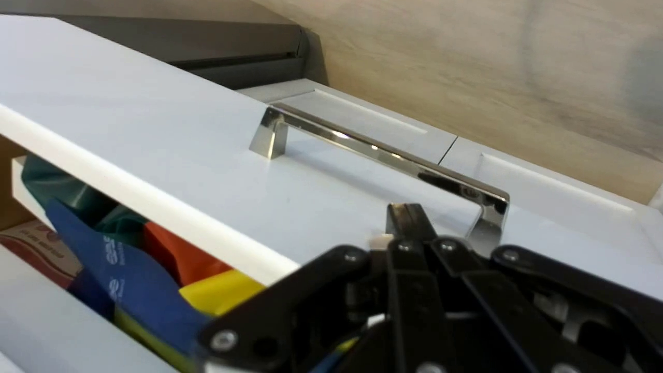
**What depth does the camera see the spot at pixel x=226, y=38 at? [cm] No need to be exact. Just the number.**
71

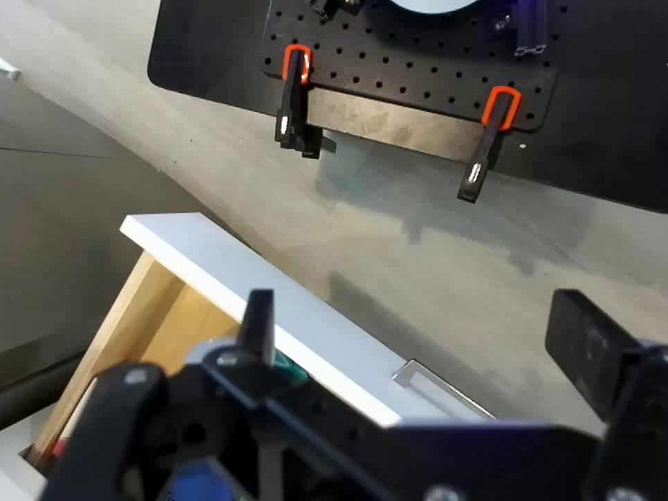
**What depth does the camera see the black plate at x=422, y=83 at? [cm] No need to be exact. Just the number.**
52

